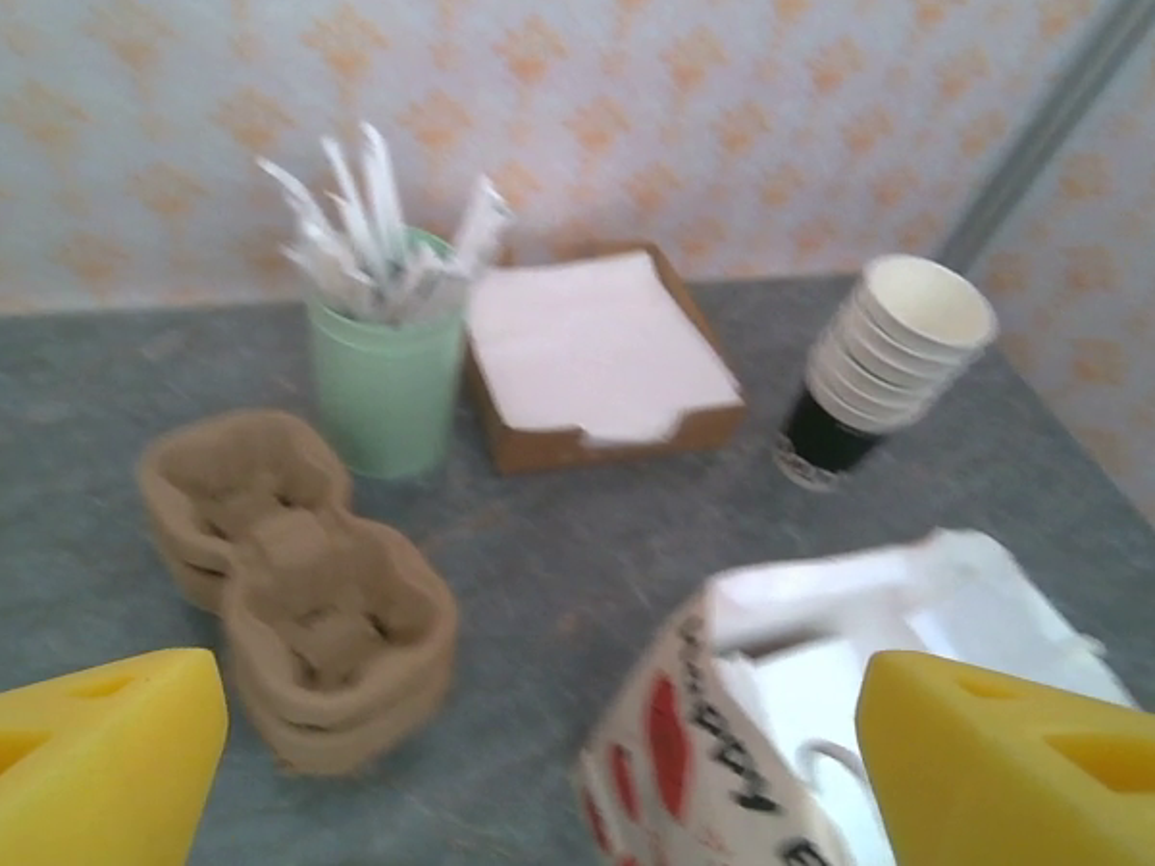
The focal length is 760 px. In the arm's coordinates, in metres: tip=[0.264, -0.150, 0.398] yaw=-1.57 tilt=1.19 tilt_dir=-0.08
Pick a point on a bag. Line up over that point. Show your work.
Bag: pixel (751, 713)
Spot straight below the gripper: below the picture
Offset right in the picture ~ 0.093 m
Offset up in the picture ~ 0.049 m
Picture right, in the arm's axes = (cos(yaw), sin(yaw)) = (cos(-1.57), sin(-1.57)) = (0.001, -1.000)
Picture up, in the arm's axes = (-sin(yaw), cos(yaw)) = (1.000, 0.001)
Move = offset right * picture right + offset up * picture up = 0.093 * (0.001, -1.000) + 0.049 * (1.000, 0.001) = (0.049, -0.093) m
New position = tip + move = (0.264, -0.150) + (0.049, -0.093) = (0.313, -0.243) m
Length of the move = sqrt(0.049**2 + (-0.093)**2) = 0.105 m
Already lined up (within 0.02 m)? 0.105 >= 0.02, so no
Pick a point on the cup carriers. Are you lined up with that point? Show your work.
Cup carriers: pixel (299, 578)
Spot straight below the gripper: below the picture
Offset right in the picture ~ -0.075 m
Offset up in the picture ~ 0.167 m
Picture right, in the arm's axes = (cos(yaw), sin(yaw)) = (cos(-1.57), sin(-1.57)) = (0.001, -1.000)
Picture up, in the arm's axes = (-sin(yaw), cos(yaw)) = (1.000, 0.001)
Move = offset right * picture right + offset up * picture up = -0.075 * (0.001, -1.000) + 0.167 * (1.000, 0.001) = (0.167, 0.075) m
New position = tip + move = (0.264, -0.150) + (0.167, 0.075) = (0.431, -0.075) m
Length of the move = sqrt(0.167**2 + 0.075**2) = 0.183 m
Lined up (within 0.02 m)? 0.183 >= 0.02, so no
